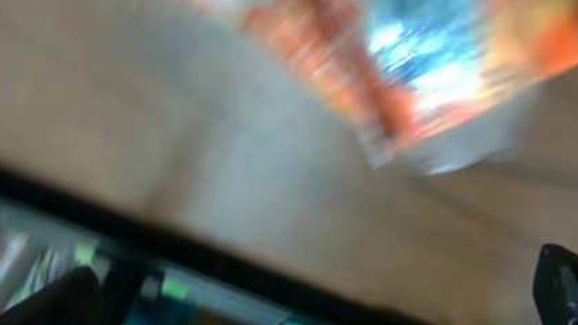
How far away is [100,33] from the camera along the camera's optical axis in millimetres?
150

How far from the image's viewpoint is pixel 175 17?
13.4 centimetres

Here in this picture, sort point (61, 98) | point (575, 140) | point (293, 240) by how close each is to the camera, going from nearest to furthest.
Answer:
point (575, 140) → point (61, 98) → point (293, 240)

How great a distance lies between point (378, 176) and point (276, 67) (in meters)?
0.062

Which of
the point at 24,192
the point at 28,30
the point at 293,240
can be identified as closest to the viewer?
the point at 28,30

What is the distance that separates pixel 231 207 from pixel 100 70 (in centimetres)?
9.6

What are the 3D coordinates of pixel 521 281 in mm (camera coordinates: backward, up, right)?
(-213, -57, 111)

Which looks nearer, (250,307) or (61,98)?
(61,98)

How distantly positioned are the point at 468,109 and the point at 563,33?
2.2cm

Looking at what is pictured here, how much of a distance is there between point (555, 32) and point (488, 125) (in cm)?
7.0

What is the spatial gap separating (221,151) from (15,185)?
0.169 metres

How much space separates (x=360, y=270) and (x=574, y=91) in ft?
0.539

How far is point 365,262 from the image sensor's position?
24.3 centimetres

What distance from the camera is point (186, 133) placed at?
186 millimetres

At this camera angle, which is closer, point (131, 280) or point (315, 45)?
point (315, 45)

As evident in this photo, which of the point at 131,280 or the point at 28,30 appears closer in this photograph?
the point at 28,30

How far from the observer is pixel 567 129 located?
0.415 ft

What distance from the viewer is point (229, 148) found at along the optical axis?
18.6cm

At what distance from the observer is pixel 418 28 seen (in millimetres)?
75

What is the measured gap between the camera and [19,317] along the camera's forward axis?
0.074 metres

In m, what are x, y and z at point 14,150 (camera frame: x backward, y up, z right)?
(-0.248, 0.007, -0.150)

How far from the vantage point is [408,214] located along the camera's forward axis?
191 millimetres

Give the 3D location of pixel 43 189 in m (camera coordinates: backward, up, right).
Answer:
(-0.282, -0.017, -0.152)
